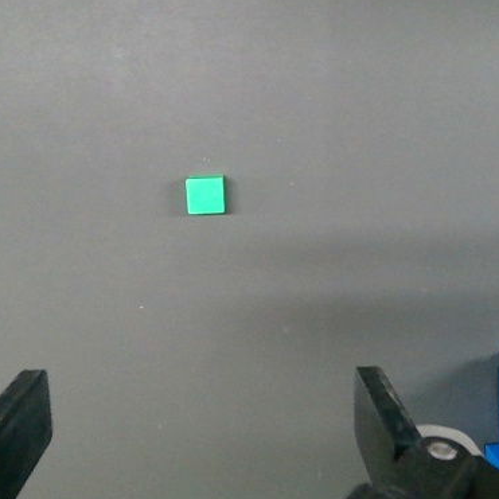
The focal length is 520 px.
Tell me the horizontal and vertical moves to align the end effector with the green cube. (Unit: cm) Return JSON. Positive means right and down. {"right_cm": -2.3, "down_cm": -4.7}
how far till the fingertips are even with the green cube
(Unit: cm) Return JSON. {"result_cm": 35.8}
